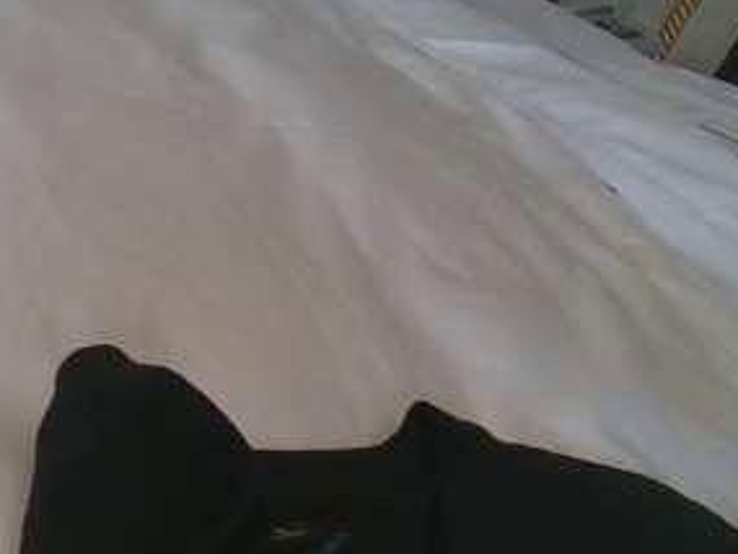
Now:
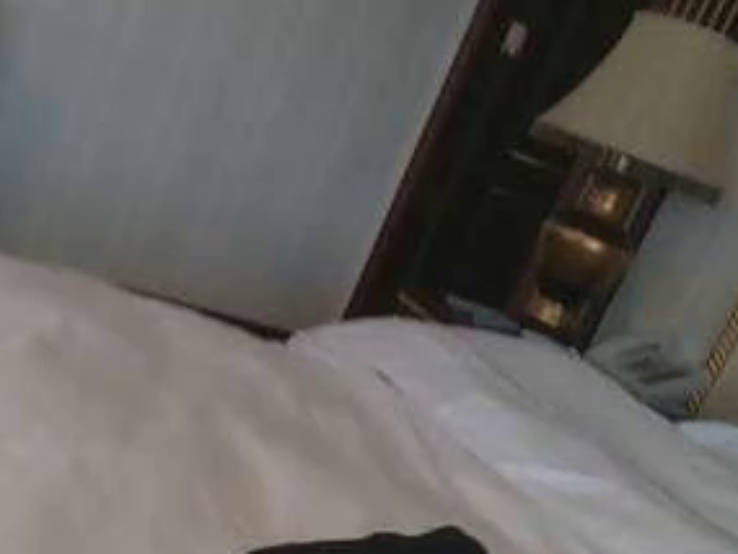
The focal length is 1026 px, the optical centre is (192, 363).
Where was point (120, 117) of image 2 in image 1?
out of view
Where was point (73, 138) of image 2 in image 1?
out of view
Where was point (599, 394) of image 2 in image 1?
[540, 7]
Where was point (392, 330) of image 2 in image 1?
out of view
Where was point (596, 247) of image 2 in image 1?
out of view
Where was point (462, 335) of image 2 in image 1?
out of view
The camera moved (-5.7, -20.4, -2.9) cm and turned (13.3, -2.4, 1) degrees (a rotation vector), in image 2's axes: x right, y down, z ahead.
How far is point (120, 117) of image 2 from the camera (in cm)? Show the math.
Same point in image 1: out of view, so can't triangulate
Depth by eye ≈ 321.2 cm
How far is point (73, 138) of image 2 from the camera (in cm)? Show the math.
Same point in image 1: out of view, so can't triangulate
Depth by eye ≈ 319.1 cm
